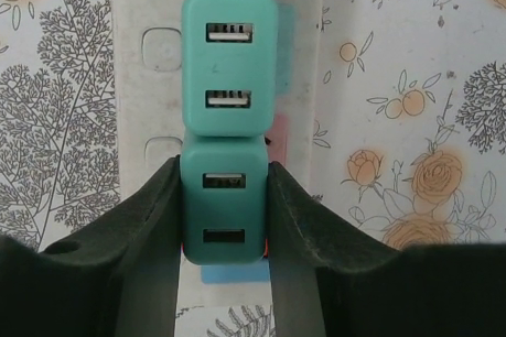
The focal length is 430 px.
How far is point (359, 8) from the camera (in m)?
0.193
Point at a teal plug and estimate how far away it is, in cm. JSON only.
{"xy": [224, 171], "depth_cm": 12.4}
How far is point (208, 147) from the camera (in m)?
0.123
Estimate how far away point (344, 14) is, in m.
0.193
